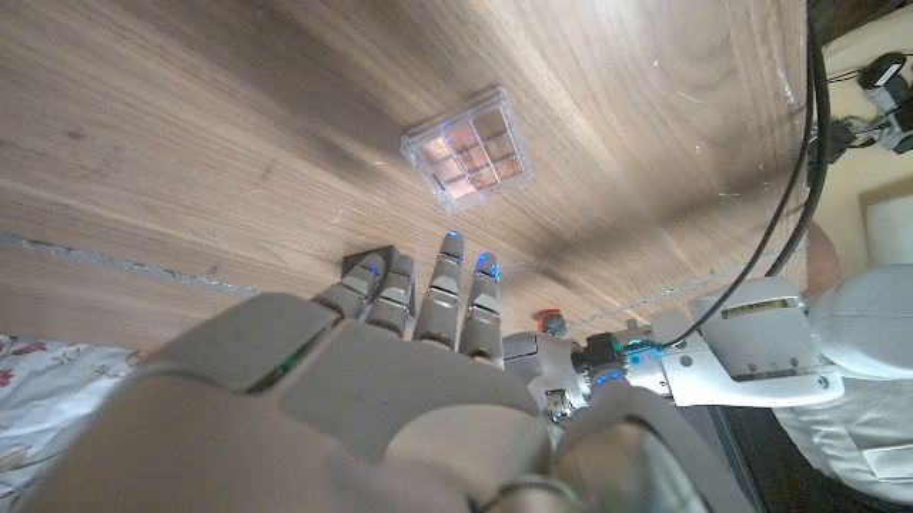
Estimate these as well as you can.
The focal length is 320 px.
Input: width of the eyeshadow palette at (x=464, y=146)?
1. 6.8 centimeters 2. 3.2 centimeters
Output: 1
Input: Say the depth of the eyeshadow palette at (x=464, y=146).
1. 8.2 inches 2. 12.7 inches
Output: 1
